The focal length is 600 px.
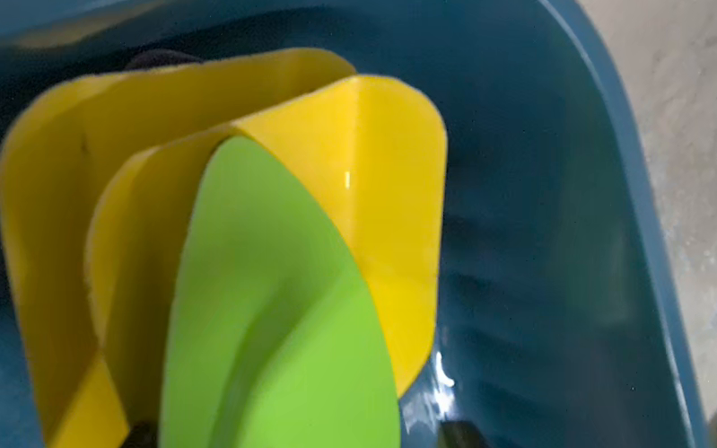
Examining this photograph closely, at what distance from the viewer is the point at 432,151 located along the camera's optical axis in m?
0.110

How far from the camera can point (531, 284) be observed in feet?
0.466

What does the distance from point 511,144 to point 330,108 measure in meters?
0.044

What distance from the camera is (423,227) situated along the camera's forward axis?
0.114 metres

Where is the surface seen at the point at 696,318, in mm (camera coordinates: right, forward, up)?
(119, 235, -29)

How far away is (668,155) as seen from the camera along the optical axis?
0.216 meters

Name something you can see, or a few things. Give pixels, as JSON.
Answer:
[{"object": "green shovel", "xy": [266, 334]}]

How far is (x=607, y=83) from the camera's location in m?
0.104

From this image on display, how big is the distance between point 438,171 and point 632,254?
0.125 feet

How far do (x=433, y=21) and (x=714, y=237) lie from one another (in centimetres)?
17.1

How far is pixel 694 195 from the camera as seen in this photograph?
0.225 meters

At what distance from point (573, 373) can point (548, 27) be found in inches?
2.94

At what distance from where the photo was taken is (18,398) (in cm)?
12.4

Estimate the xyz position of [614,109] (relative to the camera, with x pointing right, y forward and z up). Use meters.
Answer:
(0.043, 0.106, 0.019)

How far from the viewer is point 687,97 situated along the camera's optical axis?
21.8 cm
